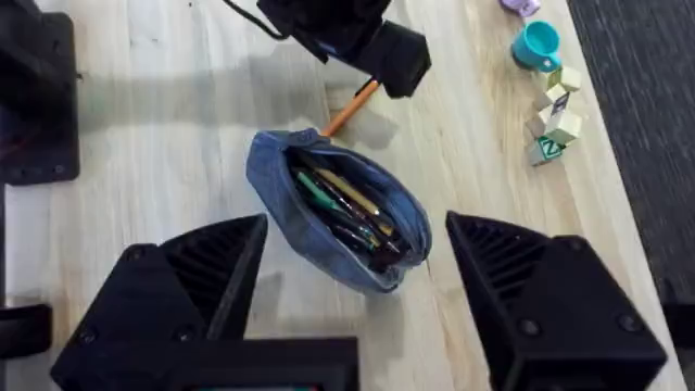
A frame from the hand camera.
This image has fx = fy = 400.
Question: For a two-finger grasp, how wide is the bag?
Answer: 123 mm, roughly.

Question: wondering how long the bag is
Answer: It comes to about 226 mm.

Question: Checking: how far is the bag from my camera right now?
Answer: Maybe 397 mm.

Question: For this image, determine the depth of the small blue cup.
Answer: Roughly 574 mm from the viewpoint.

